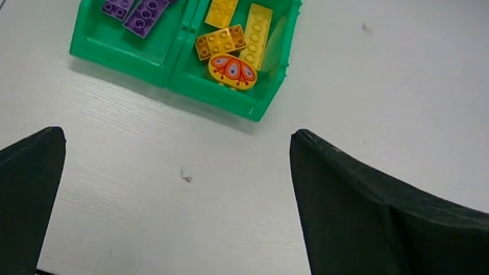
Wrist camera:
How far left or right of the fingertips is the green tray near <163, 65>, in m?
0.026 m left

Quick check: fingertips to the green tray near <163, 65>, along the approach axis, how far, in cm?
23.6 cm

